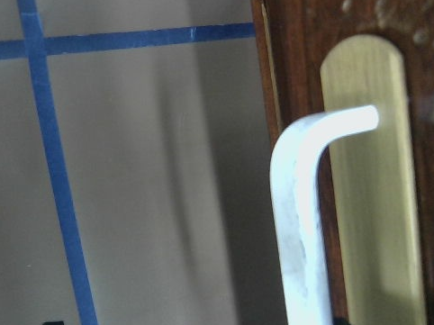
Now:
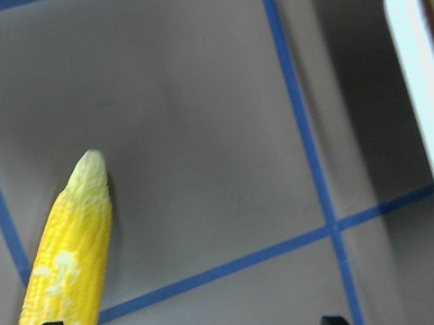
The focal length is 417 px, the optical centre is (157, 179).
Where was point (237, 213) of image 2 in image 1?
out of view
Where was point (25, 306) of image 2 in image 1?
out of view
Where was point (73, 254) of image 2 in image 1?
out of view
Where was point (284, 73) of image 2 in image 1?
[61, 230]
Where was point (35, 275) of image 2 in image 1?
out of view
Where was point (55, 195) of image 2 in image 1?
out of view
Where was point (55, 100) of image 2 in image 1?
out of view
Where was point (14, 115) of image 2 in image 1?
out of view
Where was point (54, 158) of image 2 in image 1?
out of view
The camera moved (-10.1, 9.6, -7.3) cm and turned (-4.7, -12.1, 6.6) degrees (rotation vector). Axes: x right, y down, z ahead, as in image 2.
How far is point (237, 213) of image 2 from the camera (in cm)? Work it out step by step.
Same point in image 1: out of view, so can't triangulate
Depth by eye ≈ 33.1 cm
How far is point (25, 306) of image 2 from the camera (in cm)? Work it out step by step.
Same point in image 1: out of view, so can't triangulate
Depth by eye ≈ 27.7 cm
